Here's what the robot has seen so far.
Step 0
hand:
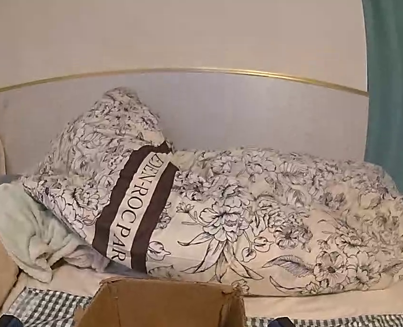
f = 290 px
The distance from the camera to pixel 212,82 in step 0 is 1.34 metres.
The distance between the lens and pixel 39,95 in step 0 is 1.41 metres.
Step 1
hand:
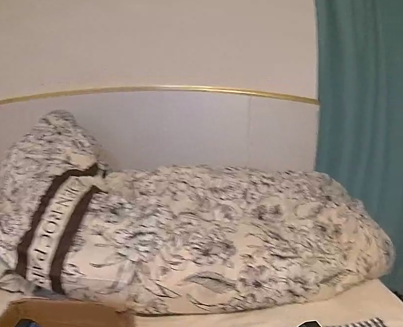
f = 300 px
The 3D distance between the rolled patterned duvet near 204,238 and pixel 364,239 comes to 0.51 metres.
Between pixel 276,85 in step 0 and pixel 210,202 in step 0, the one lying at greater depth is pixel 276,85 in step 0.
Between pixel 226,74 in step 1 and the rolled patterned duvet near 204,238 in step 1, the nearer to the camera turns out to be the rolled patterned duvet near 204,238 in step 1.
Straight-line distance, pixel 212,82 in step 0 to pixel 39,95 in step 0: 0.91 metres.
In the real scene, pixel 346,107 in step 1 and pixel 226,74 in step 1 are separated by 0.62 metres, point to point.
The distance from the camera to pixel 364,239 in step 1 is 0.82 metres.
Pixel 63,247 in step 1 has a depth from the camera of 0.62 metres.
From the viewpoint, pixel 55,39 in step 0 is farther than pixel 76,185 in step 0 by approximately 0.64 metres.
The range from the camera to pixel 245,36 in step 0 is 1.29 metres.
